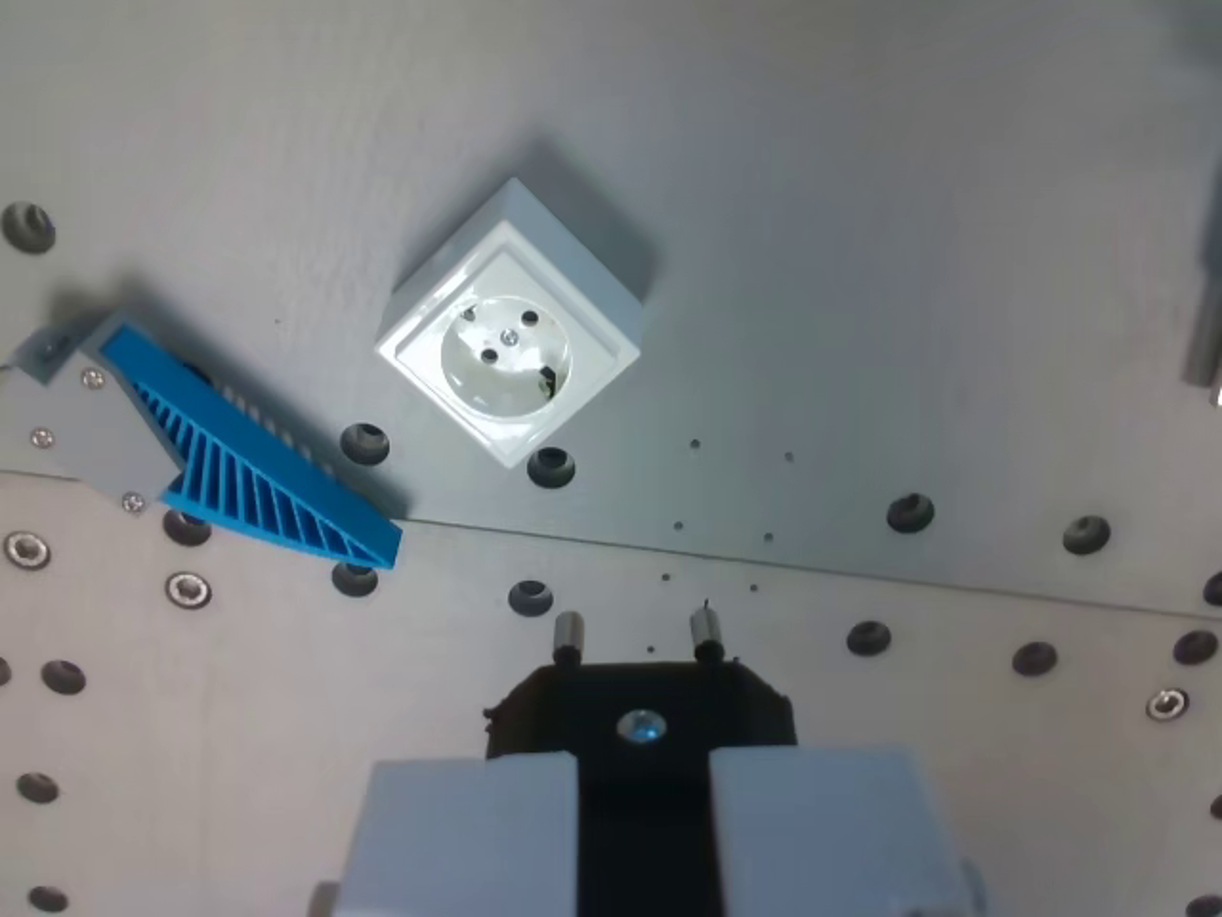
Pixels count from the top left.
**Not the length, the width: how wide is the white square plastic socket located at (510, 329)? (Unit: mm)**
71 mm.

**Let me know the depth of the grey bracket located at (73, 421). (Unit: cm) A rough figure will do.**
38 cm.

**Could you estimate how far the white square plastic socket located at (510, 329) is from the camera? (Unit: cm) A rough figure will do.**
37 cm.

